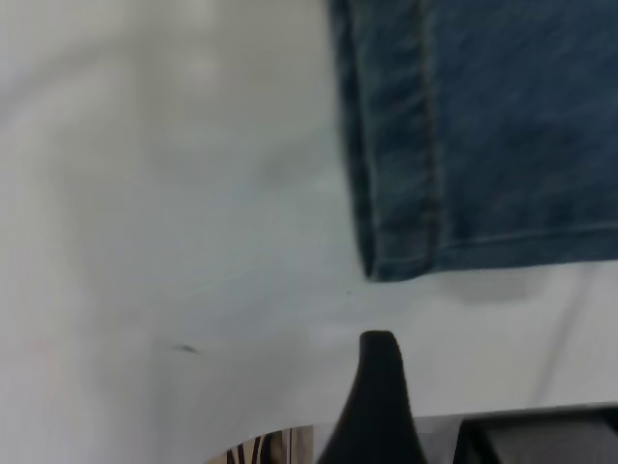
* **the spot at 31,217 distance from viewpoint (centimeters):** 14
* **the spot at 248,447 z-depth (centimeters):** 17
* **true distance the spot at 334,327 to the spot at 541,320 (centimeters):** 6
